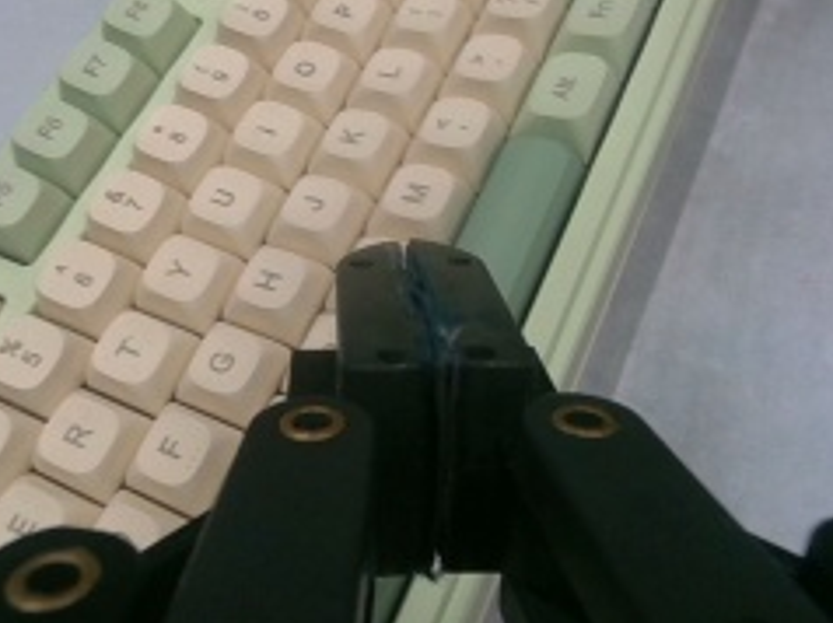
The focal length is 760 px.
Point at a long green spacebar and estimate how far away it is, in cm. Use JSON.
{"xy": [526, 197], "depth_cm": 15.0}
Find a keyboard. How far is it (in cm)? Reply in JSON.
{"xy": [330, 96], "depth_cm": 17.0}
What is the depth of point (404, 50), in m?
0.17
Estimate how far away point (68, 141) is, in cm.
16.8
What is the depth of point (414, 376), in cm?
8.4
